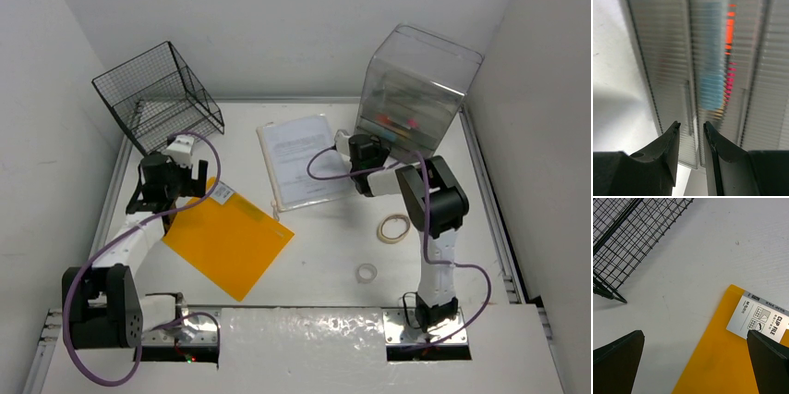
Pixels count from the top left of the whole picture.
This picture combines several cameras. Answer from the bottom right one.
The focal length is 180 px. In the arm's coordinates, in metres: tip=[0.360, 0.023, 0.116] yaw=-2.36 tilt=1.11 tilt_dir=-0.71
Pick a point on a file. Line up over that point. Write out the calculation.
File: pixel (738, 377)
Where the gripper would land: (710, 342)
Offset right in the picture ≈ 0.037 m
Offset up in the picture ≈ -0.048 m
Picture right, in the arm's axes = (cos(yaw), sin(yaw)) = (cos(-2.36), sin(-2.36)) = (-0.710, -0.704)
Picture up, in the arm's axes = (-sin(yaw), cos(yaw)) = (0.704, -0.710)
Move = offset right × picture right + offset up × picture up = 0.037 × (-0.710, -0.704) + (-0.048) × (0.704, -0.710) = (-0.060, 0.008) m
Goal = tip + move = (0.360, 0.023) + (-0.060, 0.008) = (0.300, 0.031) m
Distance to move = √((-0.060)² + 0.008²) = 0.061 m
Lined up before moving (within 0.02 m)? 0.061 ≥ 0.02, so no
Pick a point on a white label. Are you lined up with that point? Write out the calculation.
White label: pixel (759, 321)
Where the gripper would land: (710, 342)
Offset right in the picture ≈ 0.066 m
Offset up in the picture ≈ 0.026 m
Picture right, in the arm's axes = (cos(yaw), sin(yaw)) = (cos(-2.36), sin(-2.36)) = (-0.710, -0.704)
Picture up, in the arm's axes = (-sin(yaw), cos(yaw)) = (0.704, -0.710)
Move = offset right × picture right + offset up × picture up = 0.066 × (-0.710, -0.704) + 0.026 × (0.704, -0.710) = (-0.029, -0.065) m
Goal = tip + move = (0.360, 0.023) + (-0.029, -0.065) = (0.331, -0.042) m
Distance to move = √((-0.029)² + (-0.065)²) = 0.071 m
Lined up (within 0.02 m)? 0.071 ≥ 0.02, so no
